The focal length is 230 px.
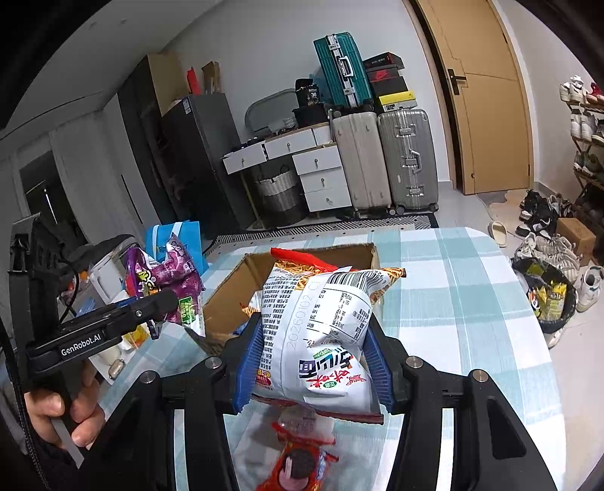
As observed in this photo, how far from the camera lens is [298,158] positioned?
1658mm

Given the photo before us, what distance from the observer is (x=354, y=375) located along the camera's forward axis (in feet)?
0.30

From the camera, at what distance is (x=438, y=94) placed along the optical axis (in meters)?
1.38

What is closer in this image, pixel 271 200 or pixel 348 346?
pixel 348 346

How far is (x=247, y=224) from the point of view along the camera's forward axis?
240.3 cm

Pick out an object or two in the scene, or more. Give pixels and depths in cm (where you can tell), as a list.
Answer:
- red cookie packet [298, 465]
- cardboard box [227, 298]: 32.2 cm
- checked tablecloth [464, 302]: 30.2 cm

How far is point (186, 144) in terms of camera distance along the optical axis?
6.300 feet

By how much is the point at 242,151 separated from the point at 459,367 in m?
2.06

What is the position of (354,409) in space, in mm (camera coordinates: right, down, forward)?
(19, 67, 88)

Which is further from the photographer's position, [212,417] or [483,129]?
[483,129]

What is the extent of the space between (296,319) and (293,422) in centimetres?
15.1

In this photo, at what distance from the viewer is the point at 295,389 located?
0.09 metres

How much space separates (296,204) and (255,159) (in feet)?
1.80

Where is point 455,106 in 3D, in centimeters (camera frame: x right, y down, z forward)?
(117.6, -127.8, 132.1)

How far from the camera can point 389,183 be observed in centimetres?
156.2

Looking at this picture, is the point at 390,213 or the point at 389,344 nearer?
the point at 389,344

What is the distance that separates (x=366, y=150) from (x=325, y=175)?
1.278ft

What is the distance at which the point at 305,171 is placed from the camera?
171.6 centimetres
